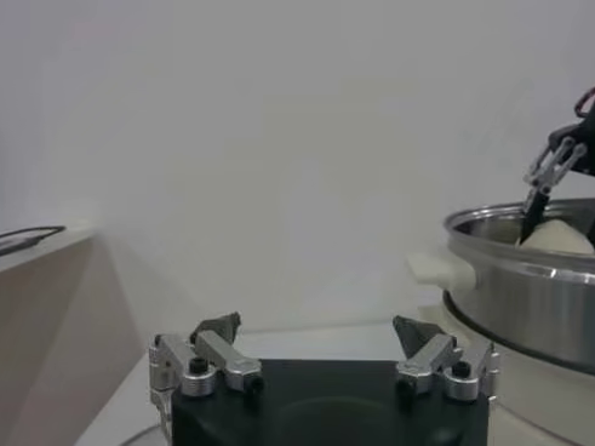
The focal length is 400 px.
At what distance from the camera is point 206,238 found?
0.676 meters

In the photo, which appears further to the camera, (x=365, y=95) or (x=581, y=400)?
(x=365, y=95)

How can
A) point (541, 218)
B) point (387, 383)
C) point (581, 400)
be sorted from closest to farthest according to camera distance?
1. point (387, 383)
2. point (581, 400)
3. point (541, 218)

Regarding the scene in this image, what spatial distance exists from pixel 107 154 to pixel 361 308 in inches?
19.61

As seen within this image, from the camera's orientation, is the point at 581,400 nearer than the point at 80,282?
Yes

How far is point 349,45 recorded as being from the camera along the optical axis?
2.027ft

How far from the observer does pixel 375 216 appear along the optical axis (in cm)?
66.4

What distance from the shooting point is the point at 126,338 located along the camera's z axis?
711 millimetres

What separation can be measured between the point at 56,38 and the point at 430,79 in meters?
0.592

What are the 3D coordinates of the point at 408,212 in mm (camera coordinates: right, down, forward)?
(186, -17, 663)

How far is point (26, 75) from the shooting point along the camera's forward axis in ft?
2.087

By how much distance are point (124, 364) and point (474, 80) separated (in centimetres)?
76.9

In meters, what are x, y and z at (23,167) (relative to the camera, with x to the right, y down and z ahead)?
(-0.453, -0.091, 0.661)

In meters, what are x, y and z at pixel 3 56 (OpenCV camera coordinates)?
(-0.466, -0.263, 0.632)

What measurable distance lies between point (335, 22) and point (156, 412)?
1.985 feet

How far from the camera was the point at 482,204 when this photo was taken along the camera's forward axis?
65.7 cm

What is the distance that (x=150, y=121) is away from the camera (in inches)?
25.35

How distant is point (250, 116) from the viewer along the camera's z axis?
64.0cm

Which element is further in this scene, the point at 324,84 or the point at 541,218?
the point at 324,84

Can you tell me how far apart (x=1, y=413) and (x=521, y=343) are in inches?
35.10

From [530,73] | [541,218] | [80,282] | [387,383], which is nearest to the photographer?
[387,383]

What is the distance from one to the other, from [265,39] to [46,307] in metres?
0.590

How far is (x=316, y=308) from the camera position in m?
0.694
